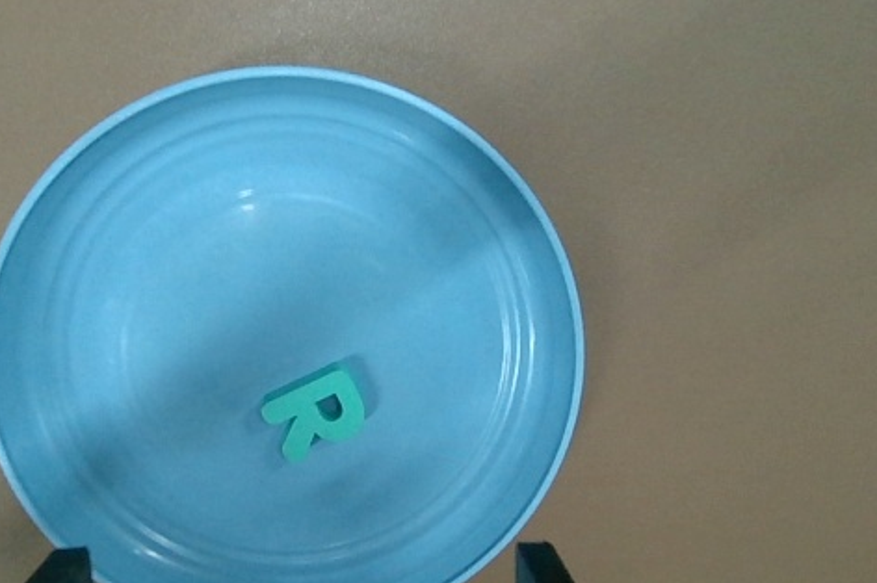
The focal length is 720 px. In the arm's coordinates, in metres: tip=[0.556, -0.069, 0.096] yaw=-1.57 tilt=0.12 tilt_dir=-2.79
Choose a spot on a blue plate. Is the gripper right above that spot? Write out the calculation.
Blue plate: at (281, 349)
Going straight down, the gripper lands at: (308, 406)
Offset right in the picture ~ -0.009 m
Offset up in the picture ~ 0.018 m
Picture right, in the arm's axes = (cos(yaw), sin(yaw)) = (cos(-1.57), sin(-1.57)) = (0.001, -1.000)
Picture up, in the arm's axes = (-sin(yaw), cos(yaw)) = (1.000, 0.001)
Move = offset right * picture right + offset up * picture up = -0.009 * (0.001, -1.000) + 0.018 * (1.000, 0.001) = (0.018, 0.009) m
New position = tip + move = (0.556, -0.069) + (0.018, 0.009) = (0.574, -0.060) m
Distance to move = sqrt(0.018**2 + 0.009**2) = 0.02012 m
Lined up (within 0.02 m)? 0.02012 >= 0.02, so no
